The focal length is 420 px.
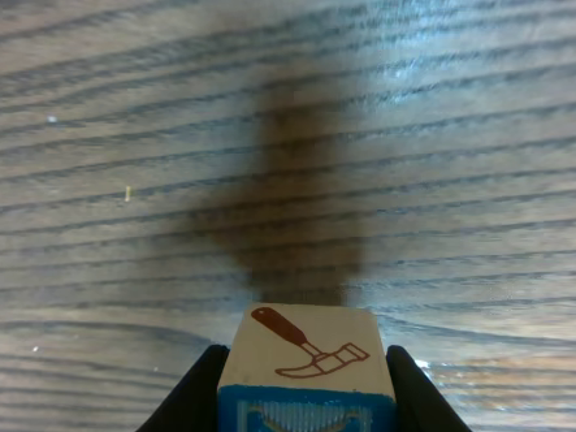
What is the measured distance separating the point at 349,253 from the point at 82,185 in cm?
7.6

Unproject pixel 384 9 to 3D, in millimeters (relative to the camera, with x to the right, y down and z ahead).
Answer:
(23, -49, 101)

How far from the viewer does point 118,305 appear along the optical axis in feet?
0.412

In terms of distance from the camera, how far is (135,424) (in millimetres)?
136

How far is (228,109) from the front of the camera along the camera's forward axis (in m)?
0.109

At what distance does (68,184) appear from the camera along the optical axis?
117 mm

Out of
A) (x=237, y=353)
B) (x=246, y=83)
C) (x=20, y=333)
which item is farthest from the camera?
(x=20, y=333)

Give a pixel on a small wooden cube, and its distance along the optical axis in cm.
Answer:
(301, 345), 8.6 cm

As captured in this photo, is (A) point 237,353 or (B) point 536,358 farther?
(B) point 536,358

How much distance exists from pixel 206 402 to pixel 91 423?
0.301ft

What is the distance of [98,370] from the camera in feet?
0.432

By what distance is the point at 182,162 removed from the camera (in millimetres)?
113

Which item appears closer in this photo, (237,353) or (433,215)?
(237,353)

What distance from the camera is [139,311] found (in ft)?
0.412

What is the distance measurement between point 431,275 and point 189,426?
7.9 centimetres

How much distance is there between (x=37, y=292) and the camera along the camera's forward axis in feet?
0.414

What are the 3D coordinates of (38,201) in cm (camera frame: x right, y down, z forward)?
(-7.0, -0.4, 11.9)
